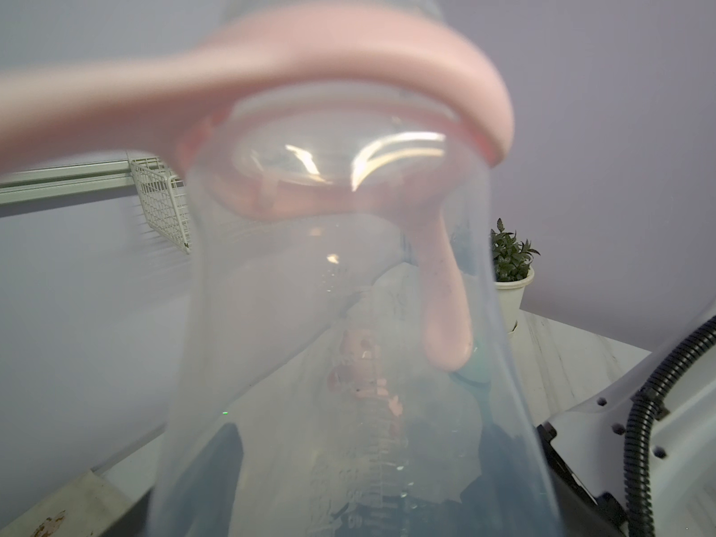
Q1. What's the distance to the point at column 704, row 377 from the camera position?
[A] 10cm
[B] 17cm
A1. [B] 17cm

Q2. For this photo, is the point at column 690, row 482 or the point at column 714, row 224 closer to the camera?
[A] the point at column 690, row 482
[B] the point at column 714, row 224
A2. [A] the point at column 690, row 482

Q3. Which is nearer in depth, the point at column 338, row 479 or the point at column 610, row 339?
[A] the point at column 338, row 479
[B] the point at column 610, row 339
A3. [A] the point at column 338, row 479

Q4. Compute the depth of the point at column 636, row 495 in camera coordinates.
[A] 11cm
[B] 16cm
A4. [B] 16cm

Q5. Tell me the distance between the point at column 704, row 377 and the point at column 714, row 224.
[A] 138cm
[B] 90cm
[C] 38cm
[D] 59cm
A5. [D] 59cm

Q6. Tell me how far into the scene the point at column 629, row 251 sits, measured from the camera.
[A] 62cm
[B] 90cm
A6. [A] 62cm

